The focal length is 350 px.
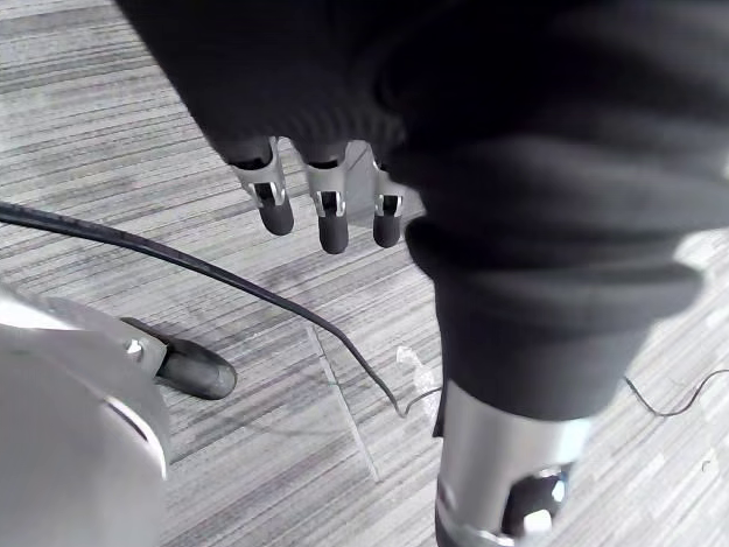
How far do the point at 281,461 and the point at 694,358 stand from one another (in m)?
1.073

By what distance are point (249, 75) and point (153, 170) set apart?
0.567 m

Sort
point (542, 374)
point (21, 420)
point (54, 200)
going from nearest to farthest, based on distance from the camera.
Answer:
point (542, 374) < point (21, 420) < point (54, 200)

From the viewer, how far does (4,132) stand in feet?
1.604

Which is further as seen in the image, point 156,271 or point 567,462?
point 156,271

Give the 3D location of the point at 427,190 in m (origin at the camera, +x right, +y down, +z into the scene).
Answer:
(0.011, -0.015, 0.063)

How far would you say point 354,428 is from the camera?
595 mm

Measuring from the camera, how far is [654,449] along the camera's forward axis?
827 mm

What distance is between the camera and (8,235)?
483 millimetres

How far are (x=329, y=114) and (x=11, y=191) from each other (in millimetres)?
626

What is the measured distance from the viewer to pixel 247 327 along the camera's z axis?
56.6 centimetres

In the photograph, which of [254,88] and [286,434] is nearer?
[254,88]

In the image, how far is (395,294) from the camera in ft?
2.110

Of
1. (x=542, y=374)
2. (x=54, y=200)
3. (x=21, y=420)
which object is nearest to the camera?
(x=542, y=374)

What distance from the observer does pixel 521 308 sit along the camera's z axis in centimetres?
6.1

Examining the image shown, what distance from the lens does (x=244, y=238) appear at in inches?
22.62

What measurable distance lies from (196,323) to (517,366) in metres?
0.558

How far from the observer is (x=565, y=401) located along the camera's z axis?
0.069 m

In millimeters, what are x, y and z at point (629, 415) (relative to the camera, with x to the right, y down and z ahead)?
(624, 336, 803)

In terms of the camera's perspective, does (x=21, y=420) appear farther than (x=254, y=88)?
Yes

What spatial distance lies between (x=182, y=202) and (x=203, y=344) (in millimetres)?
220

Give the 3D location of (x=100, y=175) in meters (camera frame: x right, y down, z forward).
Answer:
(-0.378, -0.140, 0.523)

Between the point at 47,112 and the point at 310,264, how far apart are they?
418mm
